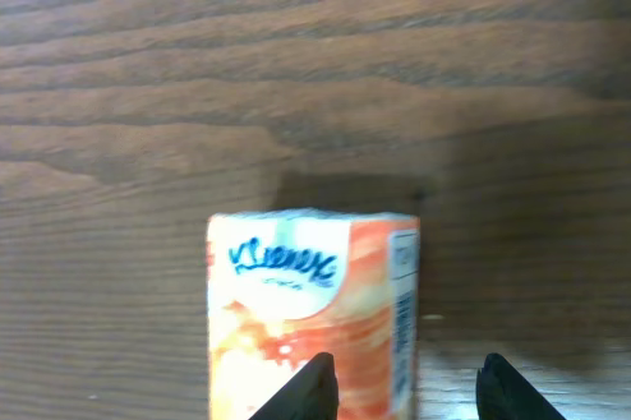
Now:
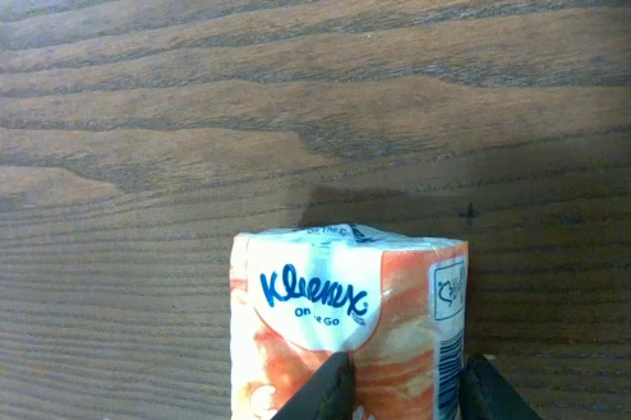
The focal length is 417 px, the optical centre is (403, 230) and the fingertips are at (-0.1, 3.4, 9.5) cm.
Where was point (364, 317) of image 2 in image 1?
[330, 280]
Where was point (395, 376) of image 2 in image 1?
[357, 332]
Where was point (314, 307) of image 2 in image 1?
[279, 273]
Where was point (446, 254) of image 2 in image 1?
[403, 225]
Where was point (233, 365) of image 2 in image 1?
[210, 337]
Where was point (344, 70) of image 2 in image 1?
[307, 71]
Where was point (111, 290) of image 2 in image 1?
[94, 276]
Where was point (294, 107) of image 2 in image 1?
[262, 104]
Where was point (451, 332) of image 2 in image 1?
[406, 288]
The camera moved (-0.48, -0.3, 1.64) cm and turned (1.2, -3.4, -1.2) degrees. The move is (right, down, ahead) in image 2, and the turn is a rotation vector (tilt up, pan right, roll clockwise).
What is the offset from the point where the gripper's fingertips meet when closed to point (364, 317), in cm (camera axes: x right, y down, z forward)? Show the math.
Match in image 1: (330, 280)
Lens distortion: small
With the camera's turn undone = (330, 280) rotated by (-1.2, 3.4, 1.2) degrees = (354, 287)
Parallax in y = 287 − 317 = -30 px
Pixels from centre = 287 − 230 = 57 px
Depth = (focal length × move down − pixels from centre × move ahead) / parallax = (417 × (-0.3) − 57 × 1.64) / (-30) = (-125.1 − 93.48) / (-30) = -218.58 / (-30) = 7.3 cm
Right of the camera = (x − centre x) × depth / focal length = (364 − 403) × 7.3 / 417 = -0.7 cm
Down from the camera = (y − centre y) × depth / focal length = (317 − 230) × 7.3 / 417 = 1.5 cm
From the fingertips = (right, down, depth) − fingertips = (-0.7, 1.5, 7.3) − (-0.1, 3.4, 9.5) = (-0.6, -1.9, -2.2) cm
Would closing now pinch that exact spot? no
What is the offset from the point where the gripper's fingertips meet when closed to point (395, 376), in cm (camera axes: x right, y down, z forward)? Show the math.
Match in image 1: (357, 332)
Lens distortion: small
With the camera's turn undone = (357, 332) rotated by (-1.2, 3.4, 1.2) degrees = (380, 340)
Parallax in y = 340 − 376 = -36 px
Pixels from centre = 340 − 230 = 110 px
Depth = (focal length × move down − pixels from centre × move ahead) / parallax = (417 × (-0.3) − 110 × 1.64) / (-36) = (-125.1 − 180.4) / (-36) = -305.5 / (-36) = 8.5 cm
Right of the camera = (x − centre x) × depth / focal length = (395 − 403) × 8.5 / 417 = -0.2 cm
Down from the camera = (y − centre y) × depth / focal length = (376 − 230) × 8.5 / 417 = 3.0 cm
From the fingertips = (right, down, depth) − fingertips = (-0.2, 3.0, 8.5) − (-0.1, 3.4, 9.5) = (-0.1, -0.4, -1.0) cm
Would closing now pinch that exact spot? yes
